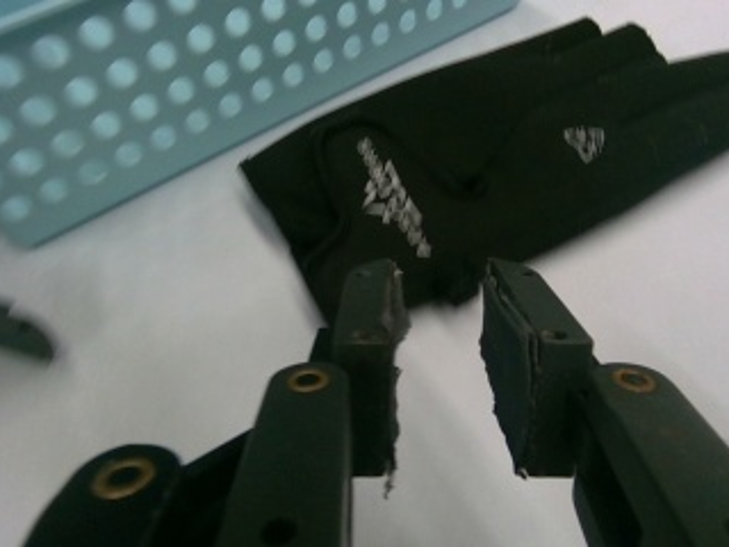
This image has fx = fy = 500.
How much distance lies between the surface at [251, 352] and the surface at [636, 482], point to point?
[A] 13.8 centimetres
[B] 6.9 centimetres
[A]

Estimate the distance from the camera to the surface at [386, 169].
[A] 18.1 centimetres
[B] 4.4 centimetres
[C] 11.3 centimetres
[D] 7.0 centimetres
[A]

Distance, the surface at [634, 46] to the surface at [372, 37]?
[A] 6.2 centimetres
[B] 11.4 centimetres
[C] 3.4 centimetres
[B]

So is the surface at [636, 482] further from the camera than 13 centimetres, would you say?
[A] No
[B] Yes
[A]

Does the gap between the lens and the surface at [251, 352] exceed 10 centimetres?
[A] Yes
[B] No
[A]

Going by depth from the camera, is the surface at [372, 37] the nearer one relative to the surface at [477, 381]?
[A] Yes
[B] No
[B]

What's the range from the camera to the surface at [634, 46]?
[A] 20.5 centimetres
[B] 44.2 centimetres
[C] 64.8 centimetres
[D] 30.1 centimetres
[A]

